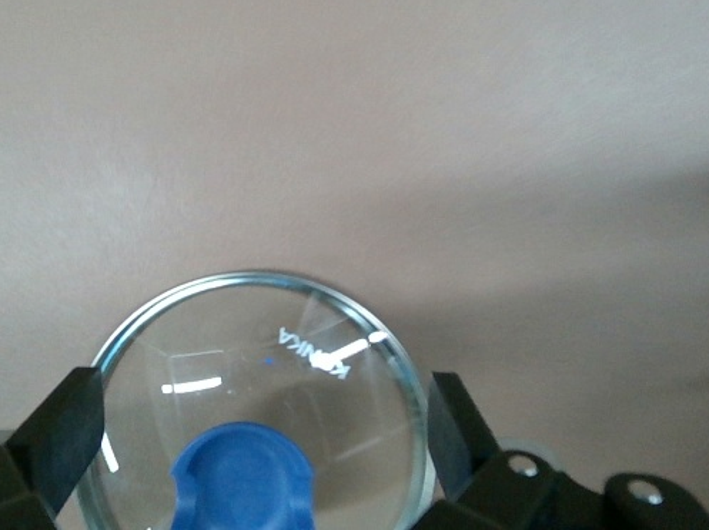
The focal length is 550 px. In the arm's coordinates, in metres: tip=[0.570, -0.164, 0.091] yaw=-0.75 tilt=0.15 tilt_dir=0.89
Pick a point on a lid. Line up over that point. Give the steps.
Lid: at (268, 361)
Spot straight below the gripper: (282, 335)
Error right in the picture ≈ -0.007 m
Error up in the picture ≈ -0.012 m
Picture right, in the arm's axes = (cos(yaw), sin(yaw)) = (cos(-0.75), sin(-0.75)) = (0.732, -0.682)
Picture up, in the arm's axes = (-sin(yaw), cos(yaw)) = (0.682, 0.732)
Move = error right · picture right + error up · picture up = -0.007 · (0.732, -0.682) + (-0.012) · (0.682, 0.732) = (-0.013, -0.004) m
Target = tip + move = (0.570, -0.164) + (-0.013, -0.004) = (0.557, -0.168) m
Length of the move = √((-0.013)² + (-0.004)²) = 0.014 m
Lined up before the move (within 0.02 m)? 0.014 < 0.02, so yes
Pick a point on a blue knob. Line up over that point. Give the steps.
Blue knob: at (244, 477)
Spot straight below the gripper: (282, 335)
Error right in the picture ≈ -0.014 m
Error up in the picture ≈ -0.046 m
Picture right, in the arm's axes = (cos(yaw), sin(yaw)) = (cos(-0.75), sin(-0.75)) = (0.732, -0.682)
Picture up, in the arm's axes = (-sin(yaw), cos(yaw)) = (0.682, 0.732)
Move = error right · picture right + error up · picture up = -0.014 · (0.732, -0.682) + (-0.046) · (0.682, 0.732) = (-0.042, -0.024) m
Target = tip + move = (0.570, -0.164) + (-0.042, -0.024) = (0.528, -0.188) m
Length of the move = √((-0.042)² + (-0.024)²) = 0.048 m
Lined up before the move (within 0.02 m)? 0.048 ≥ 0.02, so no
